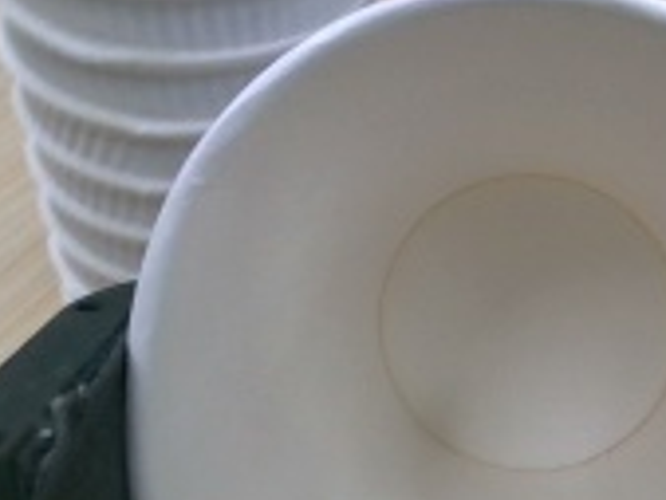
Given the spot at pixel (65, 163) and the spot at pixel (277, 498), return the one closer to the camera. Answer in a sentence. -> The nearer one is the spot at pixel (277, 498).
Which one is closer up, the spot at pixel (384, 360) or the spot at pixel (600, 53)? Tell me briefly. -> the spot at pixel (600, 53)
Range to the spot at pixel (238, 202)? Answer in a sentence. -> The spot at pixel (238, 202) sits about 0.087m away.
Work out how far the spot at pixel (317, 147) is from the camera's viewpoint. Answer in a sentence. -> Its depth is about 0.090m.
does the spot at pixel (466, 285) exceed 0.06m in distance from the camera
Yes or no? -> Yes
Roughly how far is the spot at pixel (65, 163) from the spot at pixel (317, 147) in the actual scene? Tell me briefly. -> Estimated: 0.103m.
